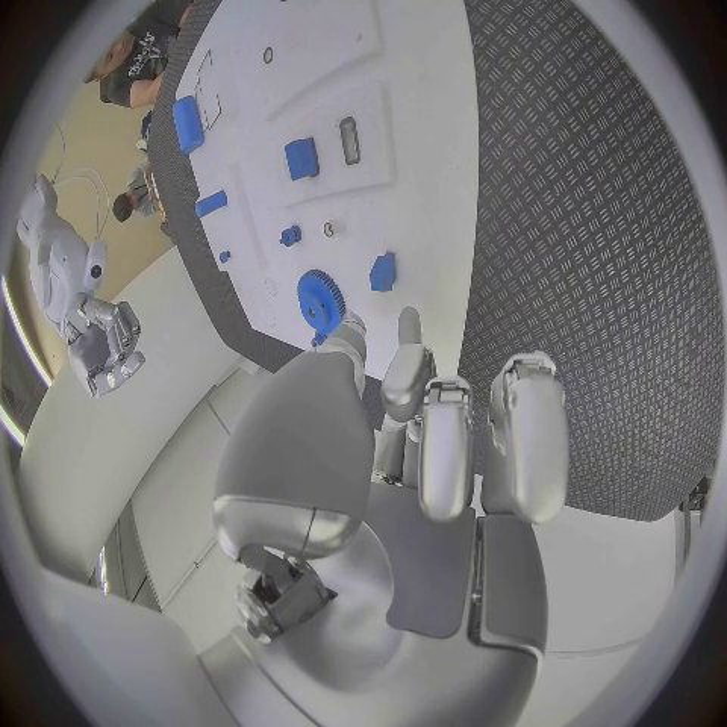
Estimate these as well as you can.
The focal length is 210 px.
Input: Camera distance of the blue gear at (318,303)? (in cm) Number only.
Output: 19.0
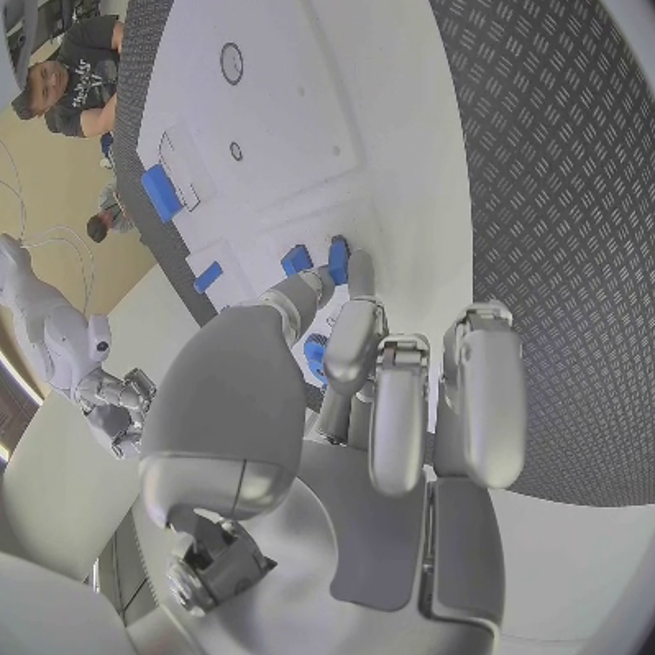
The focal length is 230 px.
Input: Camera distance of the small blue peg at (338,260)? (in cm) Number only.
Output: 12.6
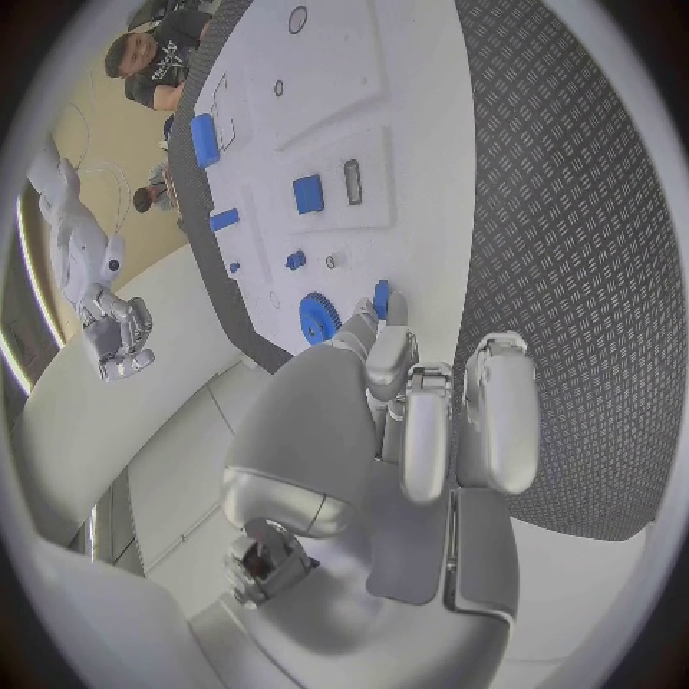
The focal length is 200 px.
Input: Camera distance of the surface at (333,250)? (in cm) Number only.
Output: 15.7
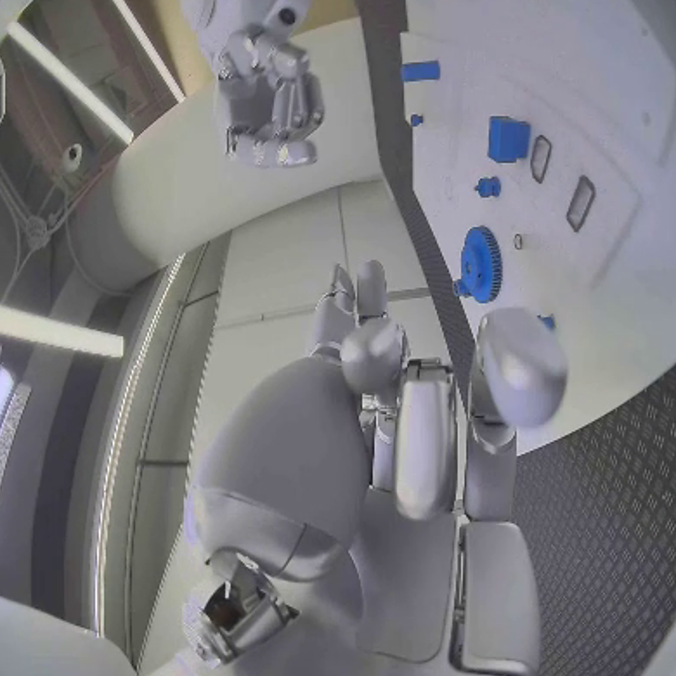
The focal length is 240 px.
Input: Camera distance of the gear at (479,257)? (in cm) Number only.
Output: 19.2
